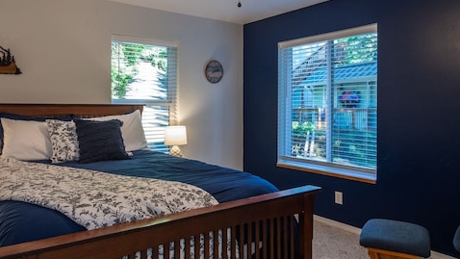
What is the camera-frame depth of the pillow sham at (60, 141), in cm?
276.0
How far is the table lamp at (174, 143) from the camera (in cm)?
379.9
